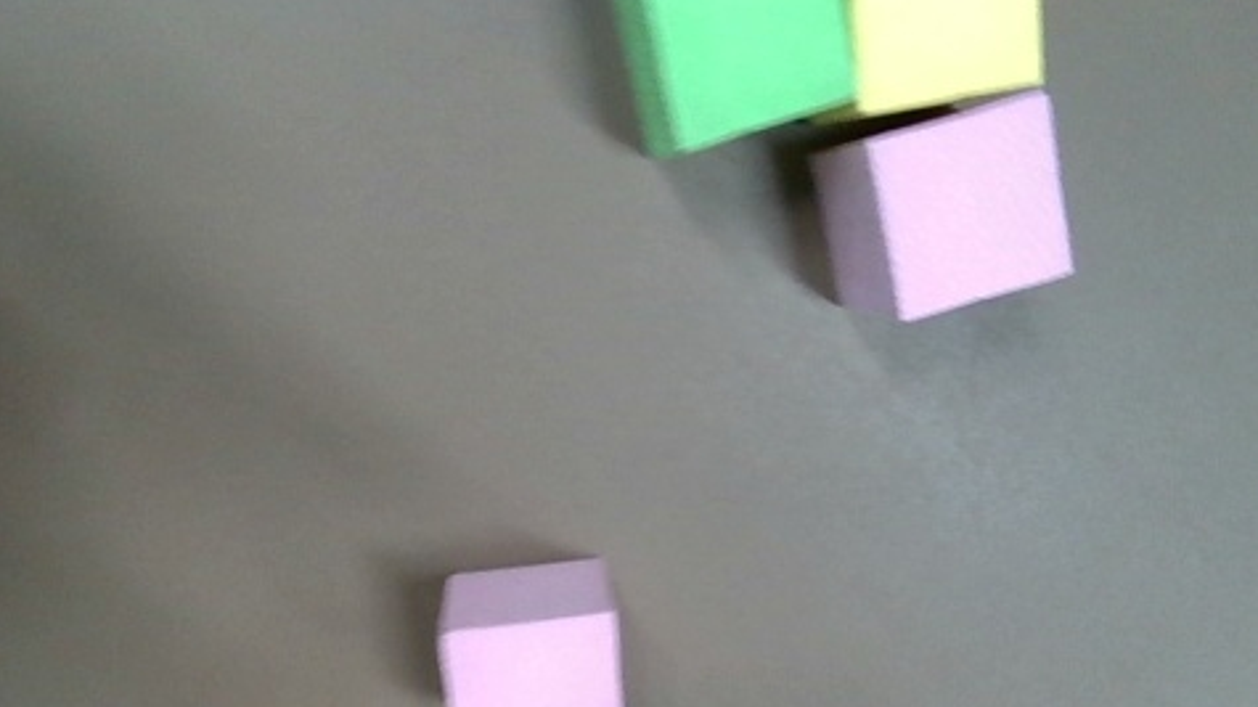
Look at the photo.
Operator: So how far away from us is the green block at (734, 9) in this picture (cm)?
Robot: 31.1cm
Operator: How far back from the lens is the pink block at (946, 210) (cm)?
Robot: 33.0cm
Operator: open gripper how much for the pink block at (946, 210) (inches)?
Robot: 3.1in
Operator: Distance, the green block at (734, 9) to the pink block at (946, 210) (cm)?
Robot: 9.3cm
